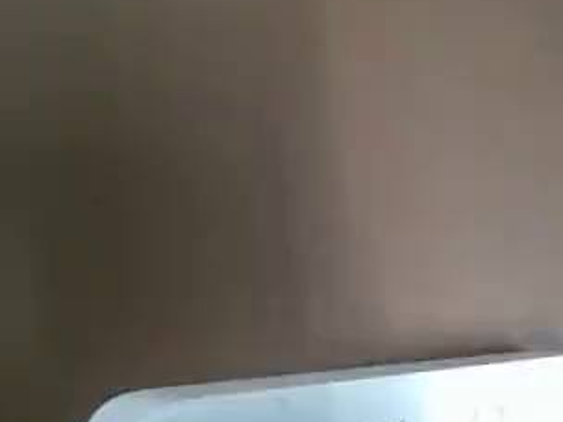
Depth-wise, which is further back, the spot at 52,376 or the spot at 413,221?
spot at 413,221

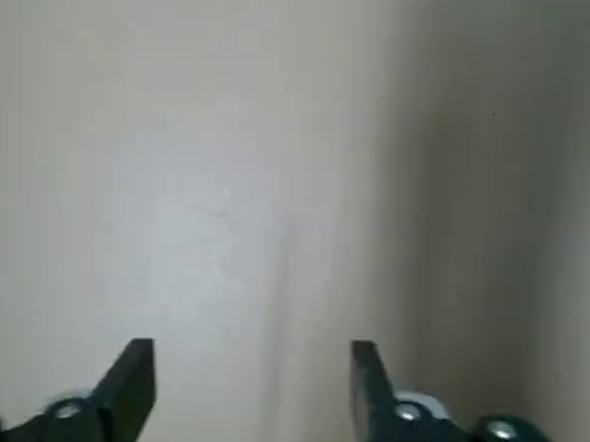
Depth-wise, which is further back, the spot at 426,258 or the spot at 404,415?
spot at 426,258

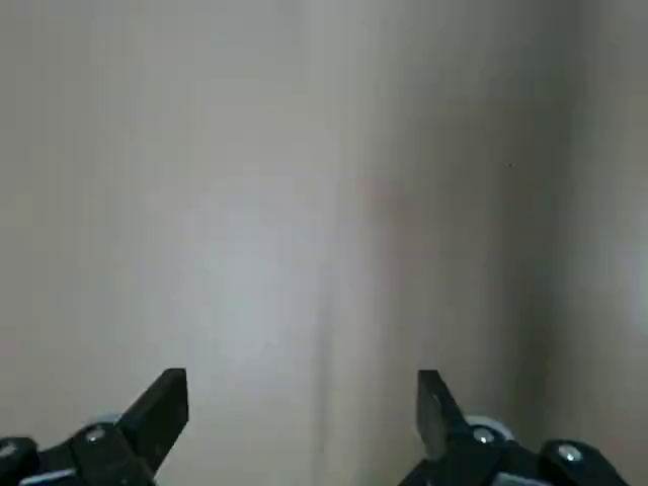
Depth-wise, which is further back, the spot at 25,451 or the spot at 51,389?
spot at 51,389

